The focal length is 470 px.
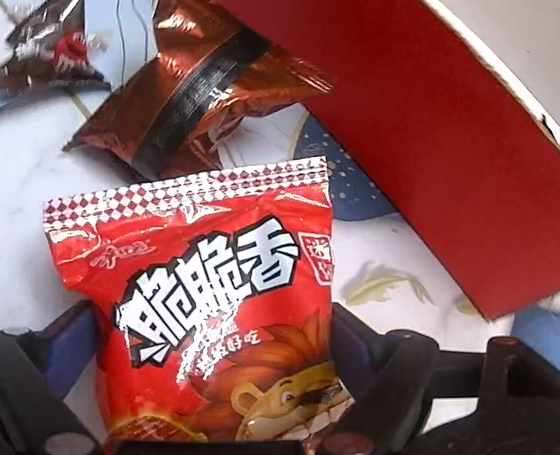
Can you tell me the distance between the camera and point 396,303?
0.233m

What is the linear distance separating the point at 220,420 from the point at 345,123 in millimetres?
172

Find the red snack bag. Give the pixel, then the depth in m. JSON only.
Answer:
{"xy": [214, 312], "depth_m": 0.131}

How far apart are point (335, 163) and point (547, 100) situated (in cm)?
22.5

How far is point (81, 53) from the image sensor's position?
201 mm

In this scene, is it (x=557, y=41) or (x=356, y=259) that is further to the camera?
(x=557, y=41)

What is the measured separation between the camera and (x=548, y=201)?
0.565 ft

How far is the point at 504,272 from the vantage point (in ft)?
0.706

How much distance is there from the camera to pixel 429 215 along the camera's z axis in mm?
236

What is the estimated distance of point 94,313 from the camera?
12.6 centimetres

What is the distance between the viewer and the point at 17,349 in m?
0.080

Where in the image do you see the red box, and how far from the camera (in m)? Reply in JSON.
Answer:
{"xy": [443, 71], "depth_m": 0.177}

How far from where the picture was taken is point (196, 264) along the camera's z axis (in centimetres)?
13.5

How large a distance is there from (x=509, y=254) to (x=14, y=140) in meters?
0.245

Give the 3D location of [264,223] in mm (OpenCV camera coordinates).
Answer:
(-5, -1, 146)

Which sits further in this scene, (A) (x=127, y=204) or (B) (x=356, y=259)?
(B) (x=356, y=259)

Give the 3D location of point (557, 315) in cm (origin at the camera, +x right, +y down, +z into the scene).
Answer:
(18.2, 5.9, 26.7)
